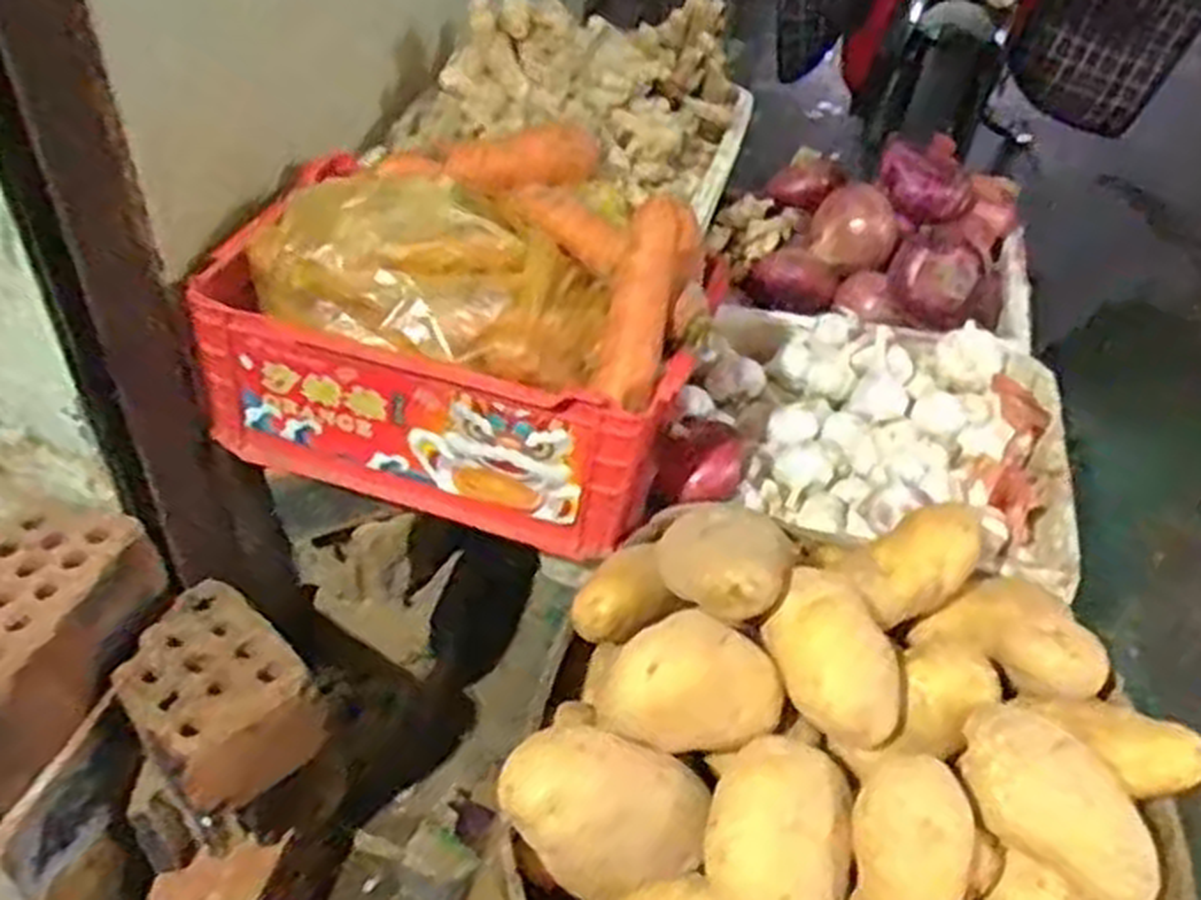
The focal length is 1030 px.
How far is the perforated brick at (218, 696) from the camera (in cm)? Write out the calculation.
Opposite edges: (160, 617), (285, 778)
Physical size ≈ 14.7 cm
Size in pixels = √((285 − 160)² + (778 − 617)²) = 204 px
Depth = focal length × physical size / size in pixels = 1030 × 14.7 / 204 = 74.2 cm
